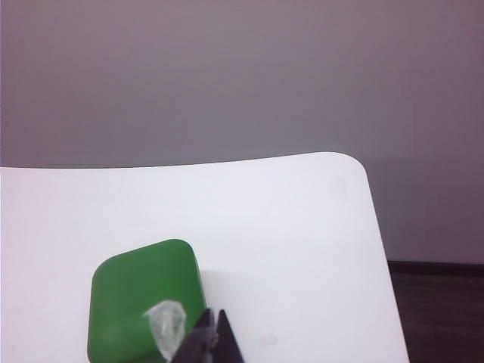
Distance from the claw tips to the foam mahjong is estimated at 18 cm.
